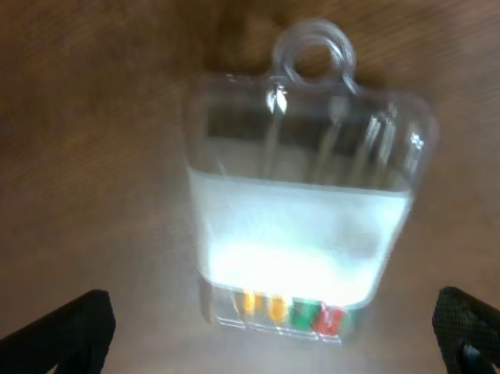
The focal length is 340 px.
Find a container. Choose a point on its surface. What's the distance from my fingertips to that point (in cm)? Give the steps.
Where the fingertips would meet: pixel (272, 306), depth ≈ 9.5 cm
Container: pixel (309, 148), depth ≈ 12.2 cm
Forward = object depth - fingertip depth = 12.2 - 9.5 = 2.7 cm
Right of the fingertips ≈ 1.3 cm
Down from the fingertips ≈ -4.7 cm
Straight-line distance = sqrt(forward^2 + right^2 + down^2) = sqrt(2.7^2 + 1.3^2 + (-4.7)^2) = 5.6 cm
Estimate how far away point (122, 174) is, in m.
0.14
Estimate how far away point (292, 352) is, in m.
0.20
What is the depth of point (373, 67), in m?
0.10
